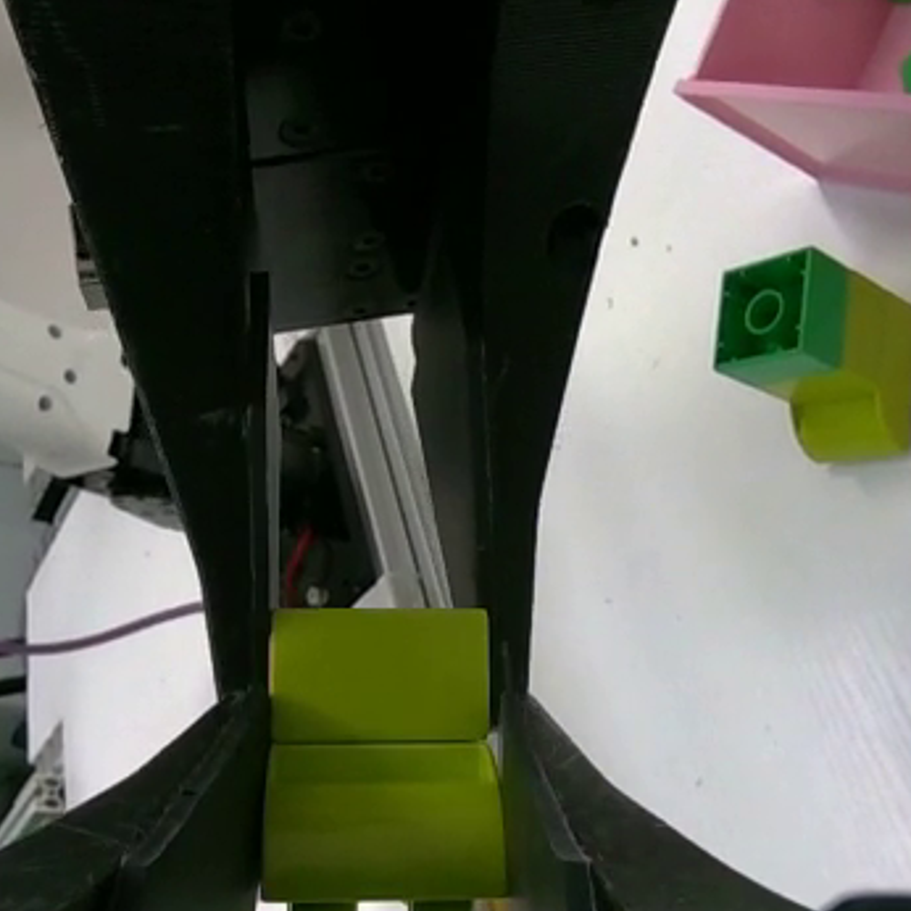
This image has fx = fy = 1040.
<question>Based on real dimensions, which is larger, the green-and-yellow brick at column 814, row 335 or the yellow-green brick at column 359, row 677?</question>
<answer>The green-and-yellow brick.</answer>
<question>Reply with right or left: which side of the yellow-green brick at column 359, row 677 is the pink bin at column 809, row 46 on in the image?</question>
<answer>Right.</answer>
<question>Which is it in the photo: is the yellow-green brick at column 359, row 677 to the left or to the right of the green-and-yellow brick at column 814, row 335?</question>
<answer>Left.</answer>
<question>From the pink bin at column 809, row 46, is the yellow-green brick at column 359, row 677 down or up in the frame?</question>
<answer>Down.</answer>
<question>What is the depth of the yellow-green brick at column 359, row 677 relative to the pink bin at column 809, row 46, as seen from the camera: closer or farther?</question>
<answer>Closer.</answer>
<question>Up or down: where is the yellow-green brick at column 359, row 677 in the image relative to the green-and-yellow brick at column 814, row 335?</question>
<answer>Down.</answer>
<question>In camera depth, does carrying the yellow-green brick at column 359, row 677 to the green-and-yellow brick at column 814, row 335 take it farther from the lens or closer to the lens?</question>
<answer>Farther.</answer>
